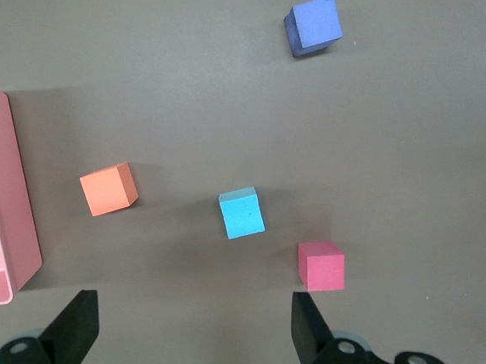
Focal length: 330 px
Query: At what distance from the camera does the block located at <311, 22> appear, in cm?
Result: Roughly 45.4cm.
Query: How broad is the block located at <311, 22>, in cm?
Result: Something like 7.5cm.
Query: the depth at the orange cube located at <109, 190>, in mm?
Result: It's 490mm away.
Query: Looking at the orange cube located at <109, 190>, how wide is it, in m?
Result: I'd put it at 0.074m.
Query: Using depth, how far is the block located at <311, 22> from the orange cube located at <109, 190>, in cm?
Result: I'd say 37.6cm.
